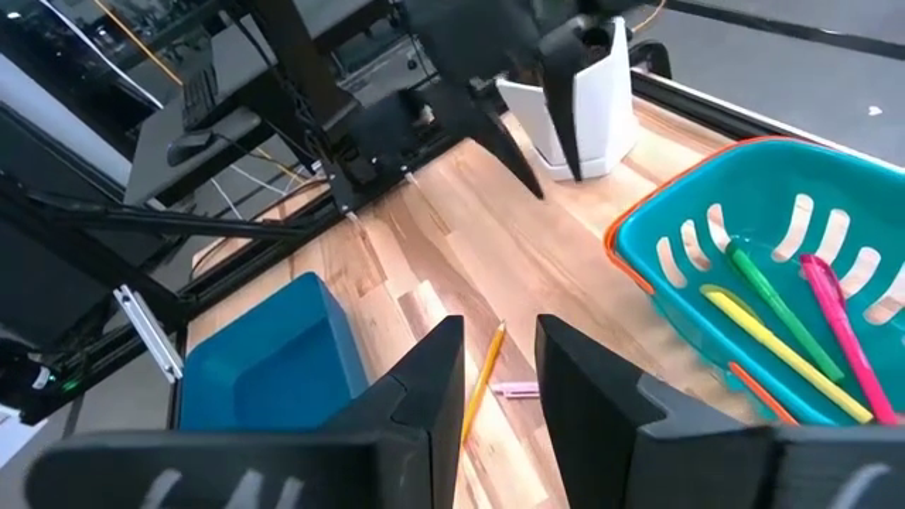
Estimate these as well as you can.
### Gust hitting the green pen located at (740, 260) on its outward-facing side: would it move left or right in the photo?
Left

### If you cut the picture in two and binned the half without the pink pen located at (818, 270), which half, left or right, did you bin?
Left

